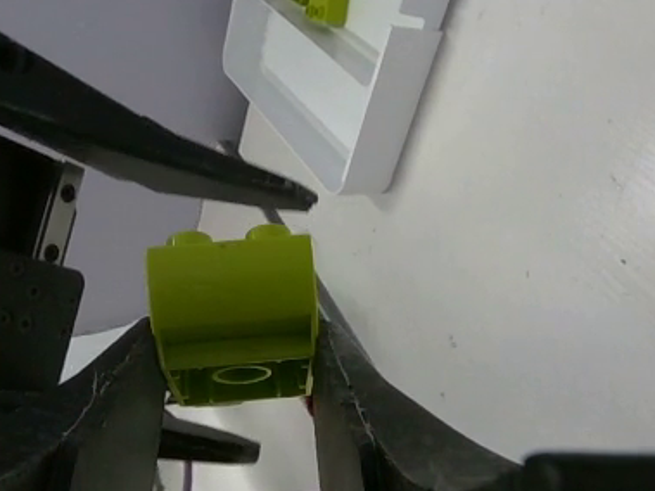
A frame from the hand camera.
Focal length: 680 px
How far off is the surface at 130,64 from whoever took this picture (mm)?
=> 704 millimeters
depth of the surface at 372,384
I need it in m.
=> 0.104 meters
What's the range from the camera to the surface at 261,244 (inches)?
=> 5.0 inches
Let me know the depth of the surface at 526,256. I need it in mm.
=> 409 millimeters
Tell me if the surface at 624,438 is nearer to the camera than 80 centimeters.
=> yep
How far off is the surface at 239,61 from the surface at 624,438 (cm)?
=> 49.9 centimeters
